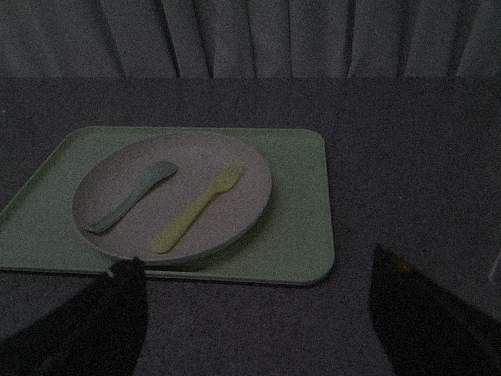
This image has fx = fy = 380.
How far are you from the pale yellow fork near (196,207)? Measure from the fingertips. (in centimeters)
33.1
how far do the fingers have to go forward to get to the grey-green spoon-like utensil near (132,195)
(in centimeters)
32.9
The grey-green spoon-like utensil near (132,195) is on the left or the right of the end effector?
left
